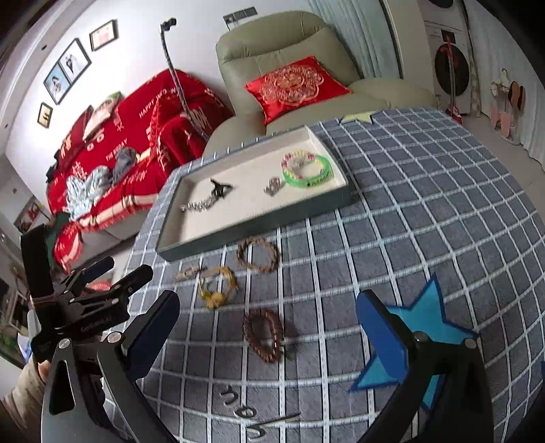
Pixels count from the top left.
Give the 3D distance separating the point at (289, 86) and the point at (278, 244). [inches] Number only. 33.4
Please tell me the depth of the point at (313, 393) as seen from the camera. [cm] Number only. 14.0
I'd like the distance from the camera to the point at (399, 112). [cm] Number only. 35.5
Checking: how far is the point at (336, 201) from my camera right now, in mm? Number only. 245
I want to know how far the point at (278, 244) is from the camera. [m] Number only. 0.256
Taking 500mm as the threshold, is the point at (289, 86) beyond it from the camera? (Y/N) Y
